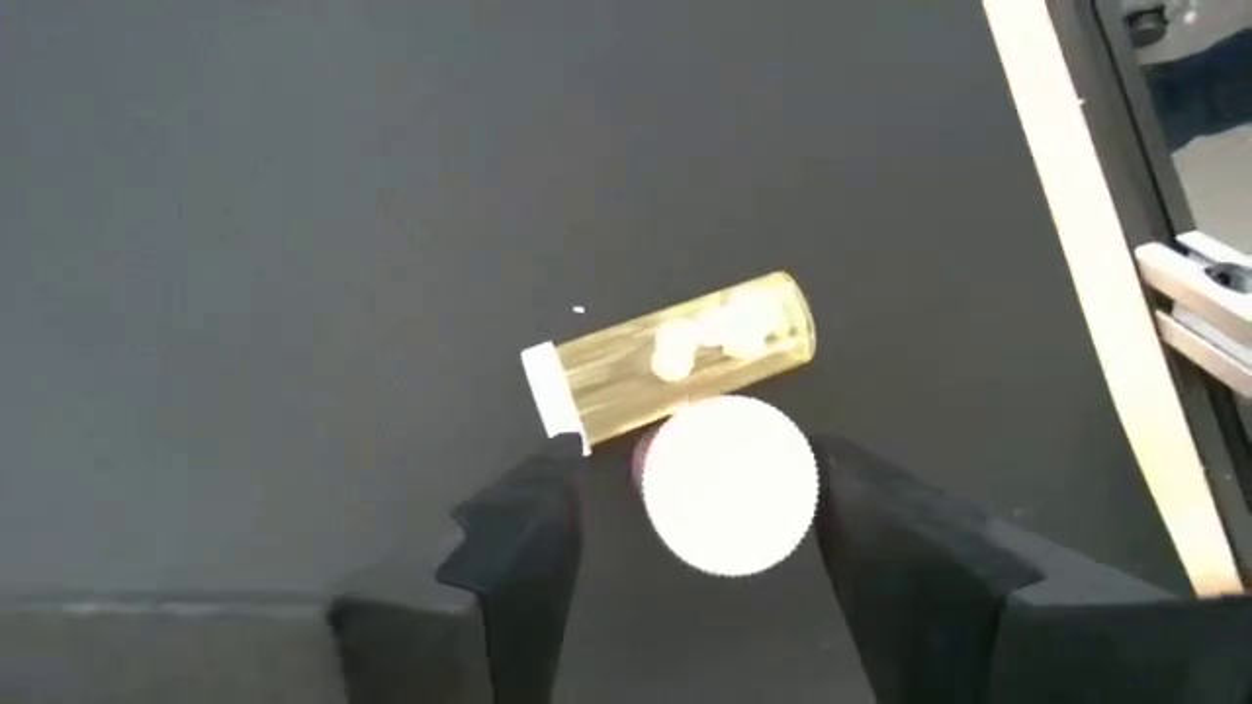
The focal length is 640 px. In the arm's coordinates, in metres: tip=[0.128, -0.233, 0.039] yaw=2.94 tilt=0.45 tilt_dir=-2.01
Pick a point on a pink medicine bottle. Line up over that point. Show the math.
Pink medicine bottle: pixel (728, 485)
Going straight down, the gripper lands at: (689, 468)
Offset right in the image ≈ 0.003 m
Offset up in the image ≈ -0.001 m
Image right, in the arm's axes = (cos(yaw), sin(yaw)) = (cos(2.94), sin(2.94)) = (-0.980, 0.200)
Image up, in the arm's axes = (-sin(yaw), cos(yaw)) = (-0.200, -0.980)
Move = offset right × image right + offset up × image up = 0.003 × (-0.980, 0.200) + (-0.001) × (-0.200, -0.980) = (-0.003, 0.002) m
New position = tip + move = (0.128, -0.233) + (-0.003, 0.002) = (0.125, -0.231) m
Length of the move = √((-0.003)² + 0.002²) = 0.004 m
Lined up before the move (within 0.02 m)? 0.004 < 0.02, so yes
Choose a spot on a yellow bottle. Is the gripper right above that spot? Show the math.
Yellow bottle: pixel (675, 362)
Going straight down, the gripper lands at: (689, 468)
Offset right in the image ≈ 0.004 m
Offset up in the image ≈ 0.021 m
Image right, in the arm's axes = (cos(yaw), sin(yaw)) = (cos(2.94), sin(2.94)) = (-0.980, 0.200)
Image up, in the arm's axes = (-sin(yaw), cos(yaw)) = (-0.200, -0.980)
Move = offset right × image right + offset up × image up = 0.004 × (-0.980, 0.200) + 0.021 × (-0.200, -0.980) = (-0.008, -0.020) m
New position = tip + move = (0.128, -0.233) + (-0.008, -0.020) = (0.120, -0.253) m
Length of the move = √((-0.008)² + (-0.020)²) = 0.022 m
Lined up (within 0.02 m)? 0.022 ≥ 0.02, so no
